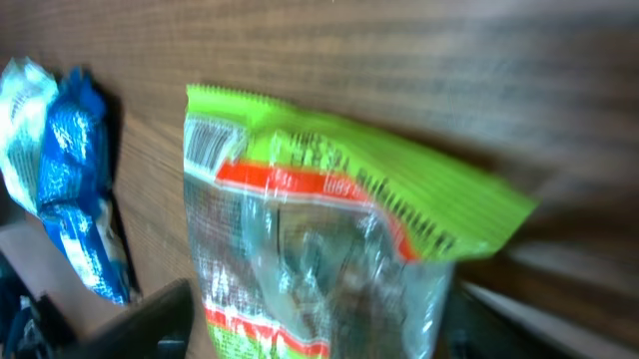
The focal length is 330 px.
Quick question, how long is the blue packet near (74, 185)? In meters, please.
Around 0.156 meters
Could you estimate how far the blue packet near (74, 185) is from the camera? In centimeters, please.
Around 21.9 centimeters
